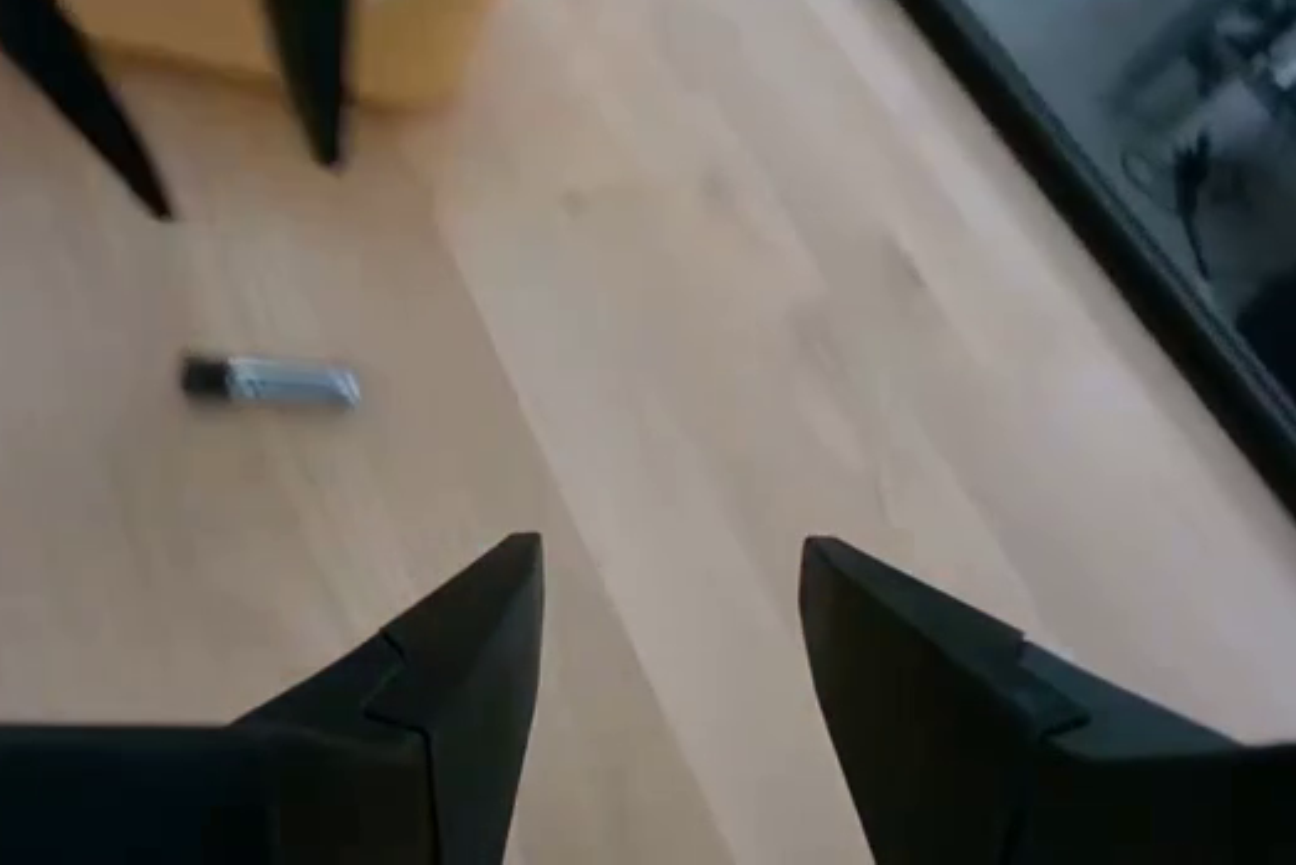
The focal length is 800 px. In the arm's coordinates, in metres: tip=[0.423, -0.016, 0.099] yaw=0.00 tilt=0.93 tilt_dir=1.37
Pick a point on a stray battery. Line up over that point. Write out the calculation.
Stray battery: at (236, 380)
Spot straight below the gripper: (535, 714)
Error right in the image ≈ -0.085 m
Error up in the image ≈ 0.076 m
Image right, in the arm's axes = (cos(yaw), sin(yaw)) = (cos(0.00), sin(0.00)) = (1.000, 0.000)
Image up, in the arm's axes = (-sin(yaw), cos(yaw)) = (0.000, 1.000)
Move = error right × image right + error up × image up = -0.085 × (1.000, 0.000) + 0.076 × (0.000, 1.000) = (-0.085, 0.076) m
Target = tip + move = (0.423, -0.016) + (-0.085, 0.076) = (0.338, 0.060) m
Length of the move = √((-0.085)² + 0.076²) = 0.114 m
Lined up before moving (within 0.02 m)? 0.114 ≥ 0.02, so no
